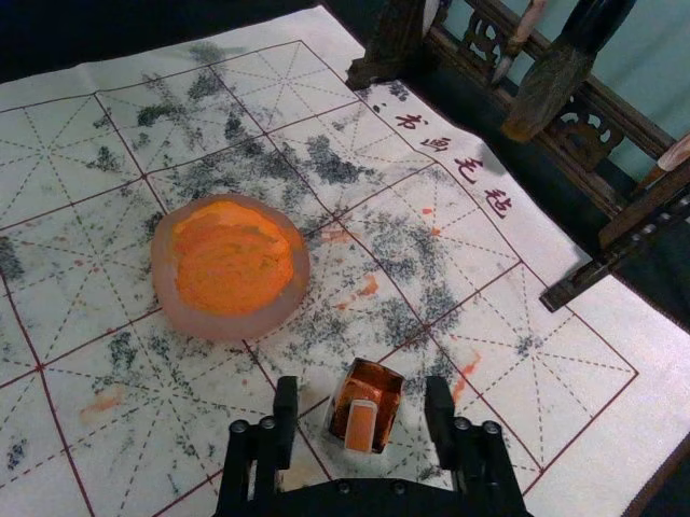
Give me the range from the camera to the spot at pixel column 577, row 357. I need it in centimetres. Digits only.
27.1

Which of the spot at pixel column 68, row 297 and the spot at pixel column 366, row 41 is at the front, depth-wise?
spot at pixel column 68, row 297

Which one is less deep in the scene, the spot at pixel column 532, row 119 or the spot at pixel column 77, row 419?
spot at pixel column 77, row 419

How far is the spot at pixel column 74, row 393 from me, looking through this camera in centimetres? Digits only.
22.1

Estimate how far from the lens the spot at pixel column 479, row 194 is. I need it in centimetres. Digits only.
32.5

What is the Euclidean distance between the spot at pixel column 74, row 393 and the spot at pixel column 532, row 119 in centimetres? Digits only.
31.1

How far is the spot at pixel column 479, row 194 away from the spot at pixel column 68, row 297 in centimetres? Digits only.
28.6

